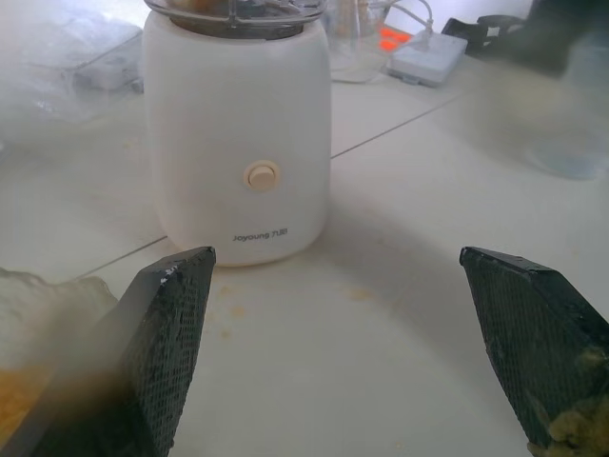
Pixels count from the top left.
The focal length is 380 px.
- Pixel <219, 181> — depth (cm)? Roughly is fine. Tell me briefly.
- Roughly 23 cm from the viewpoint.
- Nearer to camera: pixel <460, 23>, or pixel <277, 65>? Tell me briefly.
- Closer: pixel <277, 65>
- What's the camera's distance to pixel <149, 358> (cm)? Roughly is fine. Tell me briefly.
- Roughly 6 cm.
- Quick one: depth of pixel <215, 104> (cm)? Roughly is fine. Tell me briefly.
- About 20 cm from the camera.
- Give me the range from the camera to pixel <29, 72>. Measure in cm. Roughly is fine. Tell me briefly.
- About 39 cm from the camera.
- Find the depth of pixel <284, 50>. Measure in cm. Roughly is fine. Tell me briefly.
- About 19 cm from the camera.
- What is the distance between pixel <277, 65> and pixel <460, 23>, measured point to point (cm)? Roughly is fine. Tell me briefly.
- Just about 67 cm.
